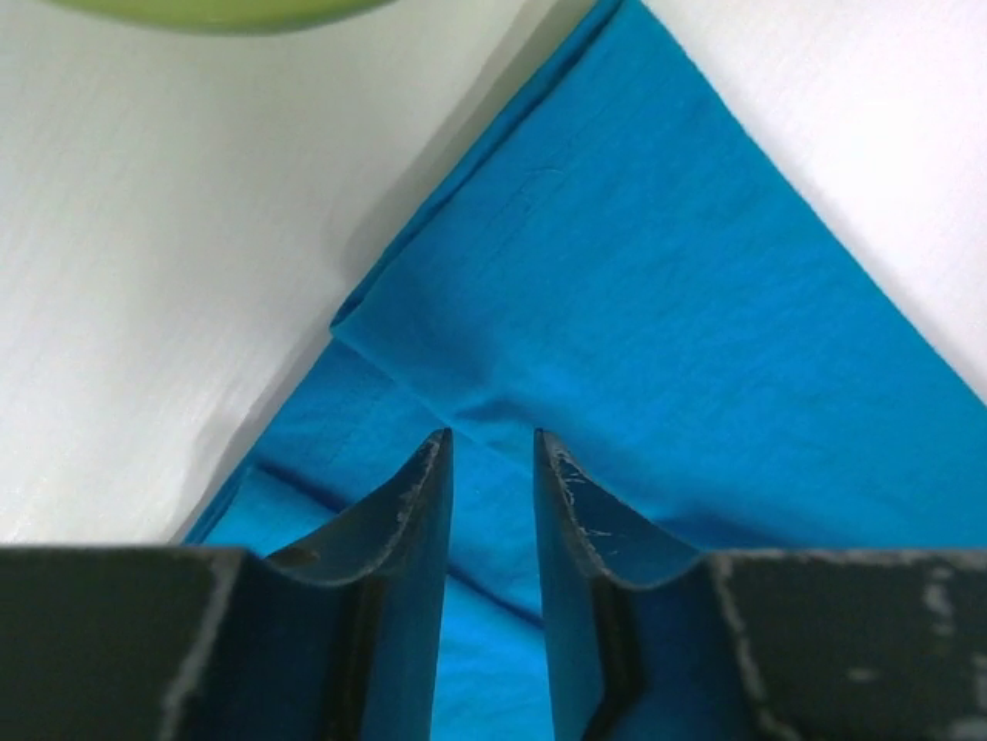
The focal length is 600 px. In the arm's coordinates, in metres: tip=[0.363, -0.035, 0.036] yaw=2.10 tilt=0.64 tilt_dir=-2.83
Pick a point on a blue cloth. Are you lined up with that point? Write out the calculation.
Blue cloth: pixel (614, 281)
Spot straight below the gripper: (480, 419)
Gap right in the picture ≈ 0.037 m
Gap up in the picture ≈ 0.039 m
Picture right, in the arm's axes = (cos(yaw), sin(yaw)) = (cos(2.10), sin(2.10)) = (-0.505, 0.863)
Picture up, in the arm's axes = (-sin(yaw), cos(yaw)) = (-0.863, -0.505)
Move = gap right · picture right + gap up · picture up = 0.037 · (-0.505, 0.863) + 0.039 · (-0.863, -0.505) = (-0.052, 0.012) m
Goal = tip + move = (0.363, -0.035) + (-0.052, 0.012) = (0.311, -0.023) m
Distance to move = √((-0.052)² + 0.012²) = 0.053 m
Lined up (within 0.02 m)? 0.053 ≥ 0.02, so no
